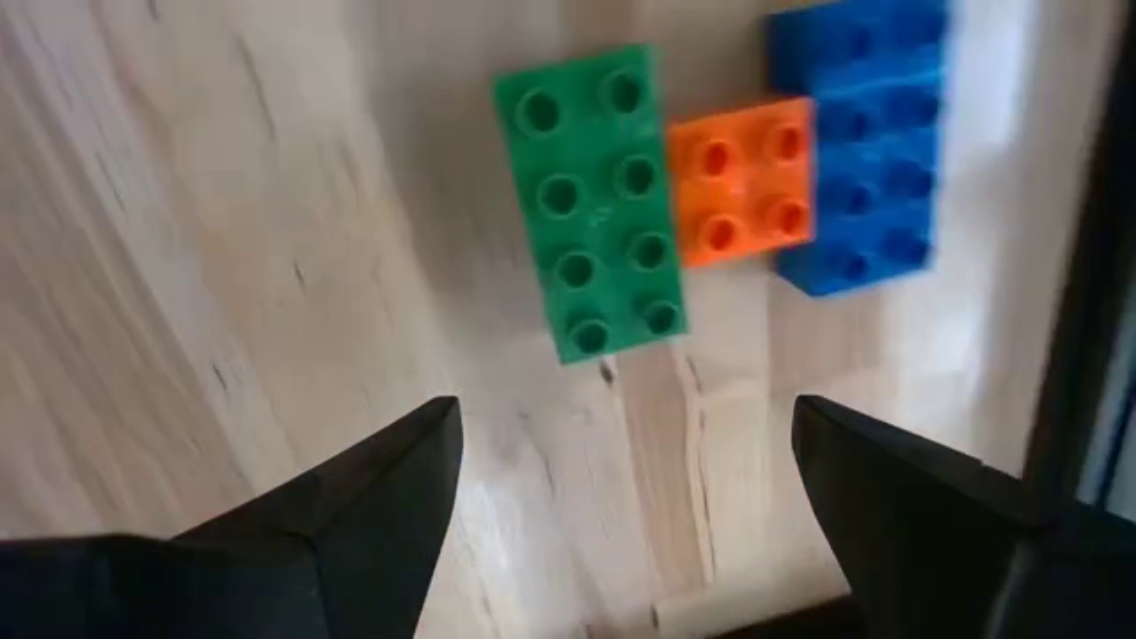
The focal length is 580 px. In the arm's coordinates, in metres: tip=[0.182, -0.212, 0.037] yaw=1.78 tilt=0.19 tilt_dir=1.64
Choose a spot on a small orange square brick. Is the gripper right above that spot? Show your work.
Small orange square brick: at (741, 174)
Spot straight below the gripper: (603, 359)
Gap right in the picture: about 0.030 m
Gap up in the picture: about 0.041 m
Picture right, in the arm's axes = (cos(yaw), sin(yaw)) = (cos(1.78), sin(1.78)) = (-0.208, 0.978)
Picture up, in the arm's axes = (-sin(yaw), cos(yaw)) = (-0.978, -0.208)
Move = gap right * picture right + gap up * picture up = 0.030 * (-0.208, 0.978) + 0.041 * (-0.978, -0.208) = (-0.046, 0.021) m
New position = tip + move = (0.182, -0.212) + (-0.046, 0.021) = (0.136, -0.191) m
Distance to move = sqrt((-0.046)^2 + 0.021^2) = 0.051 m
Lined up (within 0.02 m)? 0.051 >= 0.02, so no
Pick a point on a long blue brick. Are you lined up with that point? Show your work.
Long blue brick: at (867, 144)
Spot straight below the gripper: (603, 359)
Gap right in the picture: about 0.062 m
Gap up in the picture: about 0.046 m
Picture right, in the arm's axes = (cos(yaw), sin(yaw)) = (cos(1.78), sin(1.78)) = (-0.208, 0.978)
Picture up, in the arm's axes = (-sin(yaw), cos(yaw)) = (-0.978, -0.208)
Move = gap right * picture right + gap up * picture up = 0.062 * (-0.208, 0.978) + 0.046 * (-0.978, -0.208) = (-0.058, 0.051) m
New position = tip + move = (0.182, -0.212) + (-0.058, 0.051) = (0.124, -0.161) m
Distance to move = sqrt((-0.058)^2 + 0.051^2) = 0.077 m
Lined up (within 0.02 m)? 0.077 >= 0.02, so no
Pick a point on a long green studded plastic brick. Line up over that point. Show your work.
Long green studded plastic brick: at (590, 201)
Spot straight below the gripper: (603, 359)
Gap right in the picture: about -0.003 m
Gap up in the picture: about 0.037 m
Picture right, in the arm's axes = (cos(yaw), sin(yaw)) = (cos(1.78), sin(1.78)) = (-0.208, 0.978)
Picture up, in the arm's axes = (-sin(yaw), cos(yaw)) = (-0.978, -0.208)
Move = gap right * picture right + gap up * picture up = -0.003 * (-0.208, 0.978) + 0.037 * (-0.978, -0.208) = (-0.036, -0.011) m
New position = tip + move = (0.182, -0.212) + (-0.036, -0.011) = (0.146, -0.223) m
Distance to move = sqrt((-0.036)^2 + (-0.011)^2) = 0.038 m
Already lined up (within 0.02 m)? 0.038 >= 0.02, so no
